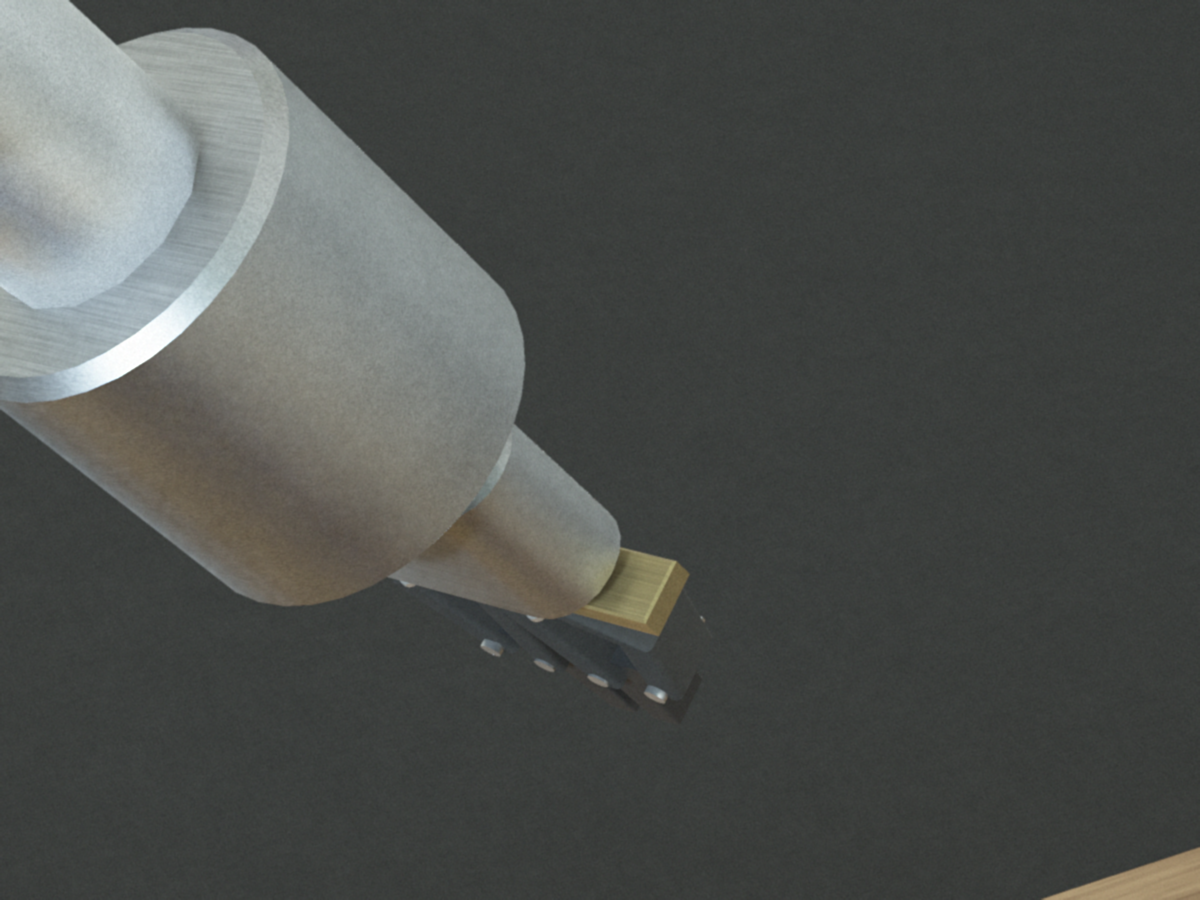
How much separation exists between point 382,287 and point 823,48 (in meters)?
3.316

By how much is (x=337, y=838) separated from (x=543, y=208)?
1.097 metres

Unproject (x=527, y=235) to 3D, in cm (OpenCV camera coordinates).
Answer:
(-7.4, -22.0, 343.5)

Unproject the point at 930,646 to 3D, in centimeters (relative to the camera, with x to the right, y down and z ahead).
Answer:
(27.2, 16.2, 275.9)

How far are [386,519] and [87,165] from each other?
0.285 feet

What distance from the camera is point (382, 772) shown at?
262.2cm

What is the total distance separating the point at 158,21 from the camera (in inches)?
155.41

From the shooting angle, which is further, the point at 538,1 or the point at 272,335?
the point at 538,1

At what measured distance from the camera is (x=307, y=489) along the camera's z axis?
56.6 cm

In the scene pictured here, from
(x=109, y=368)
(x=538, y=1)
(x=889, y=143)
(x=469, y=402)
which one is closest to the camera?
(x=109, y=368)

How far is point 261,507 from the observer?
56.7cm

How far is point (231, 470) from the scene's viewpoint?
558mm

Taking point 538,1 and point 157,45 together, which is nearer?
point 157,45

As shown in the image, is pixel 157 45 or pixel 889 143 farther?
pixel 889 143

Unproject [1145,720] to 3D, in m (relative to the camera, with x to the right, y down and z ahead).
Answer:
(0.434, 0.215, 2.661)

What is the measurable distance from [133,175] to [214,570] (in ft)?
0.290

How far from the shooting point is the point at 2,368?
0.548 metres

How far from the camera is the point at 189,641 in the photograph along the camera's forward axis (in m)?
2.790

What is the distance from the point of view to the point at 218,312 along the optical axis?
1.756 feet

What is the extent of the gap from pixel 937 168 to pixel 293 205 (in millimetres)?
3048

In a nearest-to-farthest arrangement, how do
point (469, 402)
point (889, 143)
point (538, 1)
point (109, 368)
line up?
1. point (109, 368)
2. point (469, 402)
3. point (889, 143)
4. point (538, 1)

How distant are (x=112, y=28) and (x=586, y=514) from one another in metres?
3.404

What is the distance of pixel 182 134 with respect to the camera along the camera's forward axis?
21.52 inches
